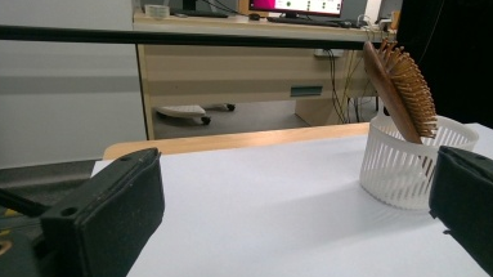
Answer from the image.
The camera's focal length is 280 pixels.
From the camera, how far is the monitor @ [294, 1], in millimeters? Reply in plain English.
The range from the camera to the monitor @ [294, 1] is 1701mm.
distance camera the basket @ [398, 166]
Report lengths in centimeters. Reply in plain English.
Relative to the camera, the basket @ [398, 166] sits at a depth of 32.9cm.
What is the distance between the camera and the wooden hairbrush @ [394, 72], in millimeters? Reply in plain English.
In camera coordinates, the wooden hairbrush @ [394, 72] has a depth of 271mm.
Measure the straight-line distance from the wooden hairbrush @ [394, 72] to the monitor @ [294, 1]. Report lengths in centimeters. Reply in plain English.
The segment joining the wooden hairbrush @ [394, 72] and the monitor @ [294, 1] has a length of 163.0cm.
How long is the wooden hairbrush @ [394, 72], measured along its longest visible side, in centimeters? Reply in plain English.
The object referred to as the wooden hairbrush @ [394, 72] is roughly 11.0cm long.
